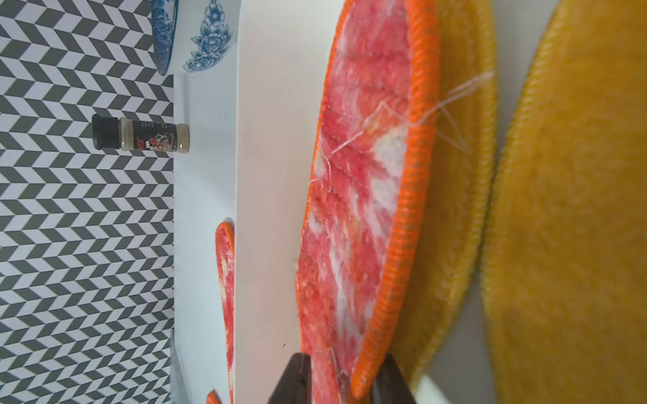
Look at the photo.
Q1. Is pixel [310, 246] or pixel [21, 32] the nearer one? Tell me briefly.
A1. The nearer one is pixel [310, 246].

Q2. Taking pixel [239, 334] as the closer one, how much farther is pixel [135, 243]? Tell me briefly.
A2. Close to 43.0 centimeters.

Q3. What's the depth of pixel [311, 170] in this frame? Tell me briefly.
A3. It's roughly 12.8 centimeters from the lens.

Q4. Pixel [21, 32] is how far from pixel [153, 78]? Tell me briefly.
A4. Just about 16.6 centimeters.

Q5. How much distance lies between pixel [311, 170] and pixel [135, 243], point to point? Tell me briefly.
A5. ~57.9 centimeters

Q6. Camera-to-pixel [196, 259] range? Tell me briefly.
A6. Pixel [196, 259] sits about 39.0 centimeters away.

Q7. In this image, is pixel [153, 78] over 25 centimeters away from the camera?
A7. yes

